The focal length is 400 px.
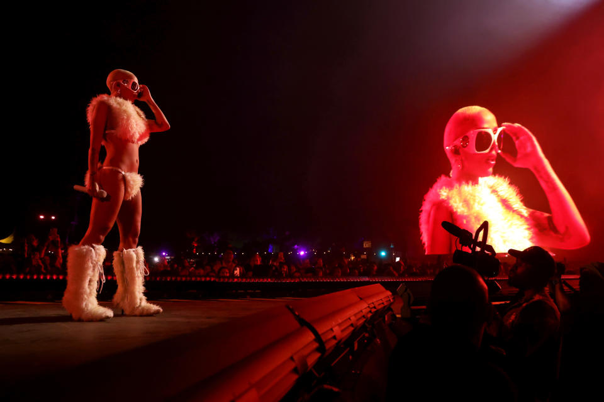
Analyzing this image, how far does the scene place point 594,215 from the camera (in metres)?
16.7

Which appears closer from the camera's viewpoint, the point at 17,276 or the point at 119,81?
the point at 119,81

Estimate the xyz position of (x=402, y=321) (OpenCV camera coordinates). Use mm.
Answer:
(863, 1036, 3410)

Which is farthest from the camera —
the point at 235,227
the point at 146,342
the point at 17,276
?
the point at 235,227

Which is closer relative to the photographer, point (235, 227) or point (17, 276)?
point (17, 276)

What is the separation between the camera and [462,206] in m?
15.3

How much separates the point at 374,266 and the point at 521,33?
47.2ft

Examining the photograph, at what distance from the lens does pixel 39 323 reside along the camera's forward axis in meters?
2.92

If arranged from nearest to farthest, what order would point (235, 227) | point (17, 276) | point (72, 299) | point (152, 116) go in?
point (72, 299), point (17, 276), point (152, 116), point (235, 227)

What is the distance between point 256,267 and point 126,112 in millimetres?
6549

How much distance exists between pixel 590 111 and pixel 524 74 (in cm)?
340

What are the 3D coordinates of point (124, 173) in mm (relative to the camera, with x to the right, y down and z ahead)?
(-1668, -263, 3721)

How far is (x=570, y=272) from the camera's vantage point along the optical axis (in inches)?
649

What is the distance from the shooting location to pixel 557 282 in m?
3.93

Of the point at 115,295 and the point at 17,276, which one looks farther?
the point at 17,276

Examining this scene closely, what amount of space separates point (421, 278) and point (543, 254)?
8.00 m

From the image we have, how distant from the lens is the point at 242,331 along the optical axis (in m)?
1.45

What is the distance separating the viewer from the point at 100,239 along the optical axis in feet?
11.7

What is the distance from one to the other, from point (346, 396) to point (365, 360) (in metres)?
1.22

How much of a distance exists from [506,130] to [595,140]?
18.2 feet

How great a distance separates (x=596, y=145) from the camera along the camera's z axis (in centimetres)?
1844

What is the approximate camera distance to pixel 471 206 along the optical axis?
15.1 m

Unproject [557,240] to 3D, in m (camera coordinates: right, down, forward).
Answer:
(9.19, 1.44, 14.29)
